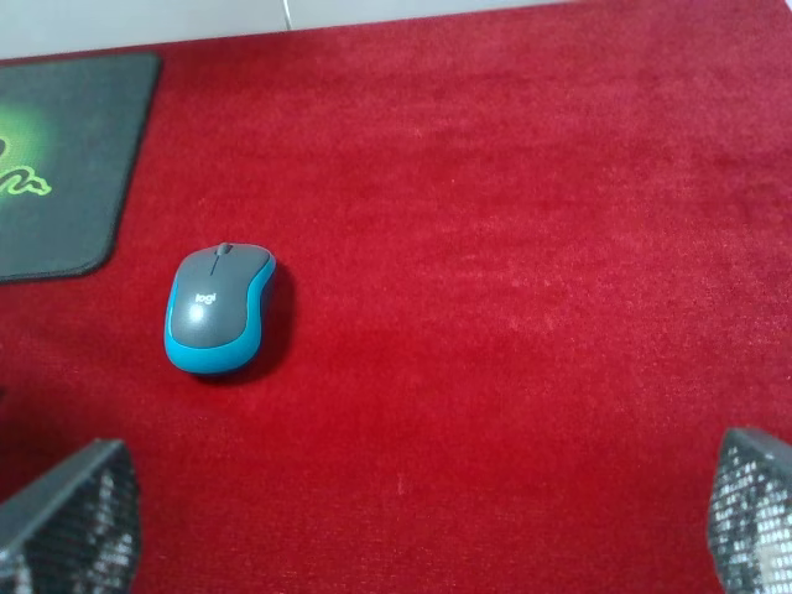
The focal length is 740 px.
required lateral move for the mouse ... left
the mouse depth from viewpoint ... 42.2 centimeters
